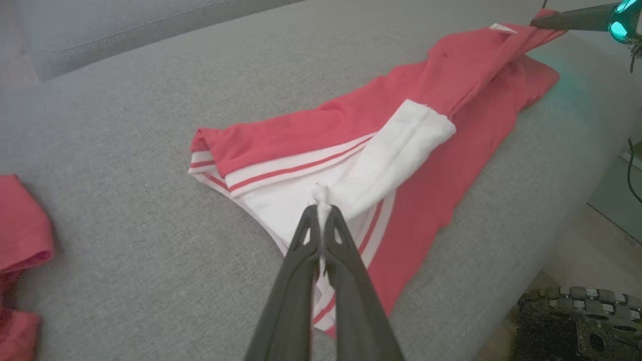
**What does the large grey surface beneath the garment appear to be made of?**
The large grey surface appears to be covered in woven upholstery fabric.

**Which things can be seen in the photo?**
The photo shows a red and white striped garment, another piece of red fabric at the left edge, a grey upholstered surface, a dark gripper in the foreground, part of another robotic arm with a glowing teal light, a dark tracked or chain-like object at the lower right, and a bit of floor.

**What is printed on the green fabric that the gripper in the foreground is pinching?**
The fabric that the gripper in the foreground is pinching is white rather than green, and no print is visible on it.

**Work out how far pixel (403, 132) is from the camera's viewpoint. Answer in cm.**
Approx. 14.5 centimeters

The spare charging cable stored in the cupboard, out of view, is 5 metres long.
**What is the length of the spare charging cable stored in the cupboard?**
The spare charging cable stored in the cupboard is 5 metres long.

